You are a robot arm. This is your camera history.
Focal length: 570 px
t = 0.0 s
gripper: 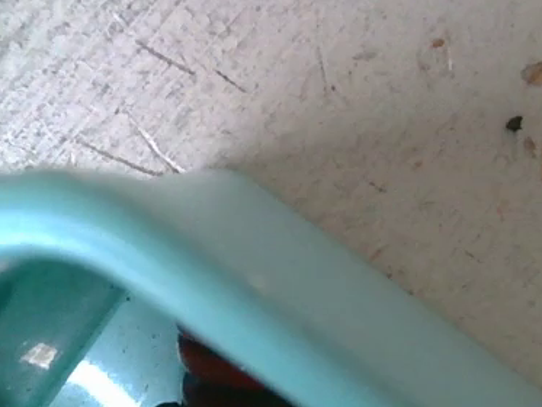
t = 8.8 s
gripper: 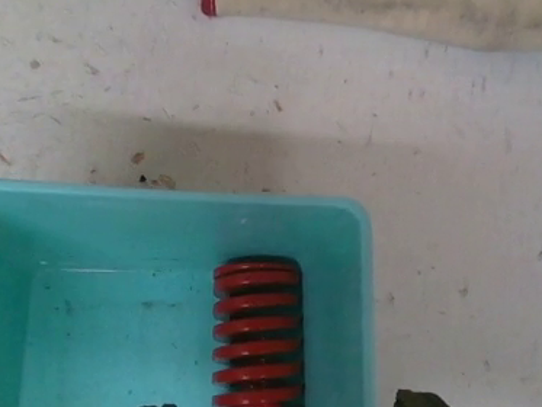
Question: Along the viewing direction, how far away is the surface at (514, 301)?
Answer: 225mm

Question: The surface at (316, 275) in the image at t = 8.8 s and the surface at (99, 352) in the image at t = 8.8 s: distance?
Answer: 79mm

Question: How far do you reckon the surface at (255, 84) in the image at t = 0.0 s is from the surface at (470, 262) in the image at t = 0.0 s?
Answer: 46mm

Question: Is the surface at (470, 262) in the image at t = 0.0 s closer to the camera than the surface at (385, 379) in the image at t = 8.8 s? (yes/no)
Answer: Yes

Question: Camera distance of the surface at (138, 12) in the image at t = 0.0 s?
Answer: 85mm

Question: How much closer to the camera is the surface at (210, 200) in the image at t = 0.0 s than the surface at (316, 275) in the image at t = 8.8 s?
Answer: 86mm

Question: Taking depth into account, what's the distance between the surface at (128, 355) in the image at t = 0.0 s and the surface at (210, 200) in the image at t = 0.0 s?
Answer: 32mm

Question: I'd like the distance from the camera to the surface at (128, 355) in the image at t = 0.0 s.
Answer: 98mm

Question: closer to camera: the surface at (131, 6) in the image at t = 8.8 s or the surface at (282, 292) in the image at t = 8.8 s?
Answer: The surface at (282, 292) in the image at t = 8.8 s

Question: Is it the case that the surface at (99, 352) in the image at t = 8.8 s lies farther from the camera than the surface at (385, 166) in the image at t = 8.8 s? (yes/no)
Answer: No

